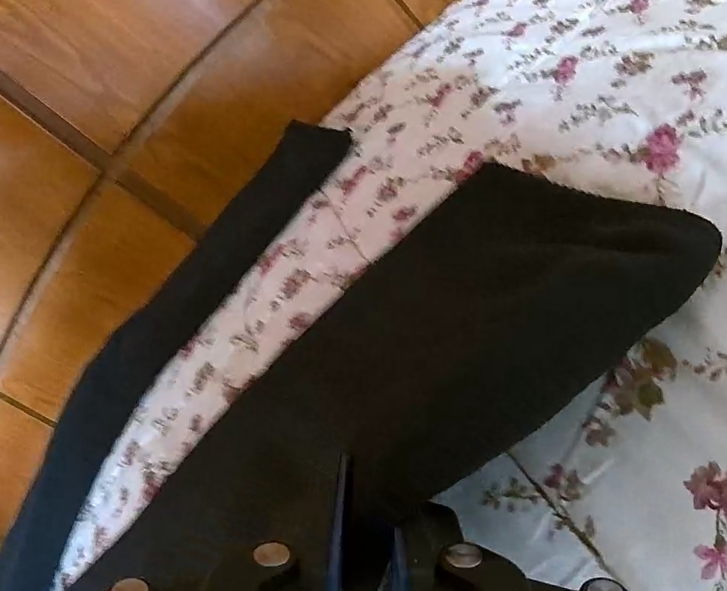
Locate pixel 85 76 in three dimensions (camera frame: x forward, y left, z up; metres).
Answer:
(0.393, 0.297, 0.246)

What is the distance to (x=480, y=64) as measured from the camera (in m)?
0.324

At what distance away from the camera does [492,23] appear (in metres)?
0.365

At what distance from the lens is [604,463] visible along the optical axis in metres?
0.115

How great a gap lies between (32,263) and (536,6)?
0.597 m

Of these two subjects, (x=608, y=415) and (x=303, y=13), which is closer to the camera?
(x=608, y=415)

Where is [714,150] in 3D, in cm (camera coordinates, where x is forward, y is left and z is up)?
(14.4, -14.4, 6.5)

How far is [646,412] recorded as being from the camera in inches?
4.52

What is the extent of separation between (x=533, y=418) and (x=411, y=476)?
0.118 ft

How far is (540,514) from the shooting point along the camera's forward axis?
0.119m

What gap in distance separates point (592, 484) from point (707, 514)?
0.037m

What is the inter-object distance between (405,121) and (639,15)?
0.201 m

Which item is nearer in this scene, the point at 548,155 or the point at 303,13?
the point at 548,155

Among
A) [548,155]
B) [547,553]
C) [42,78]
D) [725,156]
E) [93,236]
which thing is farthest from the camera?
[93,236]

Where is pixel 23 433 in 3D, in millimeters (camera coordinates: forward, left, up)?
(511, 494, -186)

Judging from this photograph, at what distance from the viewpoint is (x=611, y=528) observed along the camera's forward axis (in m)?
0.102

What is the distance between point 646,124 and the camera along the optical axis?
7.06 inches

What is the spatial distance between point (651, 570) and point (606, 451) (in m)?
0.039

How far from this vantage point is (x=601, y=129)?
200 millimetres

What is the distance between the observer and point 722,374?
10.3 centimetres

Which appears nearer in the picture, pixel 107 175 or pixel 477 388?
pixel 477 388

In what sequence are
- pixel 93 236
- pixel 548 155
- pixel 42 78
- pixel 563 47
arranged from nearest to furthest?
pixel 548 155 < pixel 563 47 < pixel 42 78 < pixel 93 236
